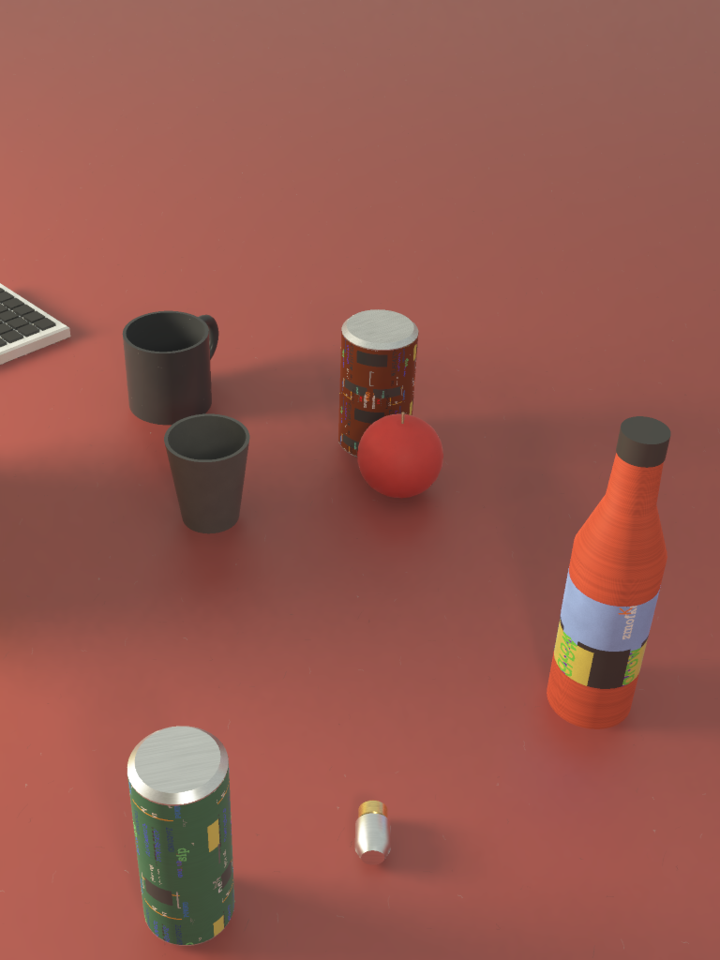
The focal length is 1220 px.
Question: How wide is the plug from the gripper's point of view? A rough figure will do. Tell me briefly.
Answer: Something like 2cm.

Question: check: width of the cup @ x=208, y=480 < 4cm?
Answer: no

Question: How long is it, the cup @ x=208, y=480? A rough figure will do. Tell me briefly.
Answer: It's about 10cm long.

